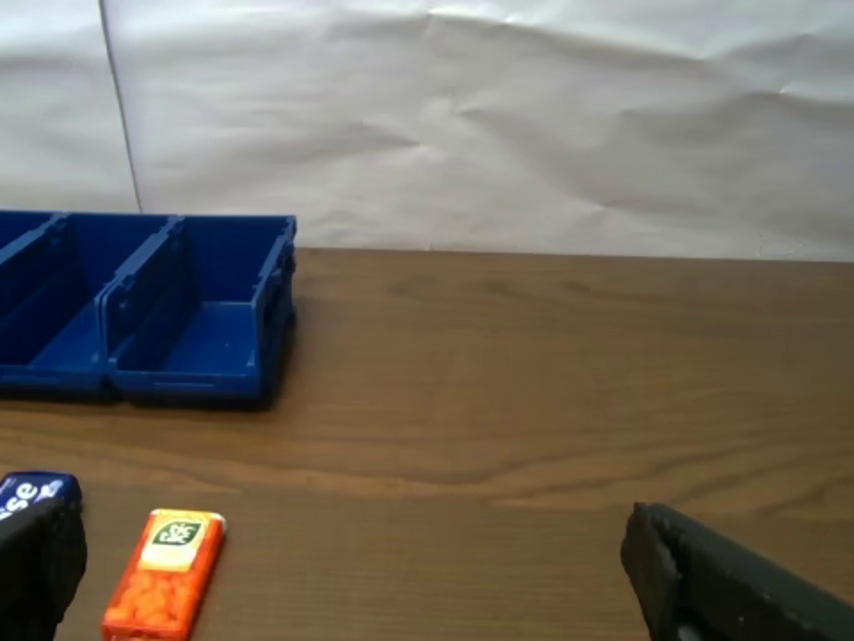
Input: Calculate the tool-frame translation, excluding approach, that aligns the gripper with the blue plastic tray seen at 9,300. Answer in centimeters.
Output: Left 24.9 cm, then down 10.1 cm.
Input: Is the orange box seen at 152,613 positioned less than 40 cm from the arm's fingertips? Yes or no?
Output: Yes.
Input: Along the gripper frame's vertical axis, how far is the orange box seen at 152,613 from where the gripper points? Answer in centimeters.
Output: Down 15.0 cm.
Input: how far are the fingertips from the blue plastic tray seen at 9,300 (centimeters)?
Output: 39.2 cm.
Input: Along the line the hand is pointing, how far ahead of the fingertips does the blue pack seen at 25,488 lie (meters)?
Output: 0.146 m.
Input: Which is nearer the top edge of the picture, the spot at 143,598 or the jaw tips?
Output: The jaw tips.
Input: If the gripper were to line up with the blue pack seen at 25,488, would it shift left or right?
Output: Left.
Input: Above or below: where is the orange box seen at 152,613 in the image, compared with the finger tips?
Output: Below.
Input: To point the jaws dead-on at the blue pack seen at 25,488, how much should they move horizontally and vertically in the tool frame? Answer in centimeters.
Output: Left 17.5 cm, then down 14.1 cm.
